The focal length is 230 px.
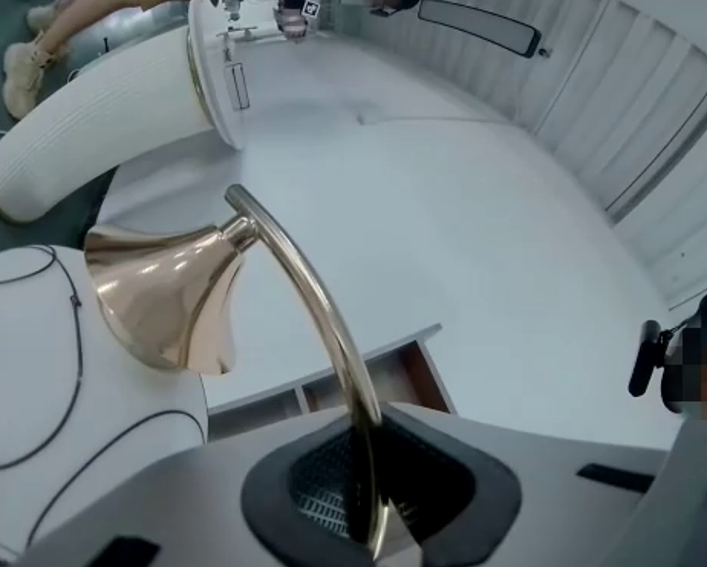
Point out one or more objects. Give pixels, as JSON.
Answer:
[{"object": "thin brass stem", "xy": [320, 305]}, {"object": "brass cone", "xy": [164, 294]}]

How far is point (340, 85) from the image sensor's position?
4.108 ft

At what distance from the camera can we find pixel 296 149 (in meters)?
0.85

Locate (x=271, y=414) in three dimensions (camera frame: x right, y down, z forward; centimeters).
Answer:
(-16.7, 26.1, 41.2)

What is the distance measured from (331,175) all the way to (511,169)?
0.89 m

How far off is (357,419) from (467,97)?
7.164 ft

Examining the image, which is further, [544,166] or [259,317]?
[544,166]

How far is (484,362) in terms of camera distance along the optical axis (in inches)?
19.75

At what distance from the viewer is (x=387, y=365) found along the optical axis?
1.572 feet

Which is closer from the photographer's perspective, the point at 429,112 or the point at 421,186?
the point at 421,186

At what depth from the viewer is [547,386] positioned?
1.542 feet

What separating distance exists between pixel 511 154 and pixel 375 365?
132.5 cm

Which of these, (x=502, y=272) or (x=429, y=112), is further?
(x=429, y=112)

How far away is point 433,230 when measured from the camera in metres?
0.69

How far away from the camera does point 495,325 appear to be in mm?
549

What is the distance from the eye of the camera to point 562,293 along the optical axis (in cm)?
61.5

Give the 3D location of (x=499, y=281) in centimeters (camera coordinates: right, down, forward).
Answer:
(43.6, -1.0, 61.7)

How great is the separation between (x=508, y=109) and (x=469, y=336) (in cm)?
185.5
